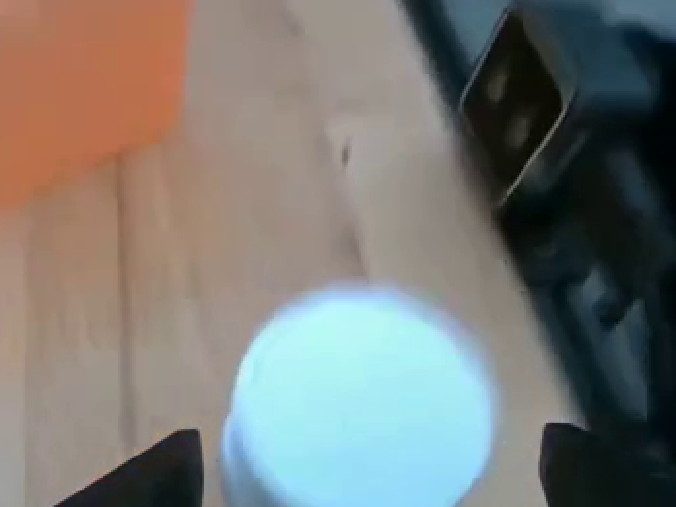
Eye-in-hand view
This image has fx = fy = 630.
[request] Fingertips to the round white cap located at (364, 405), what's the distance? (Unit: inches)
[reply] 1.1 in
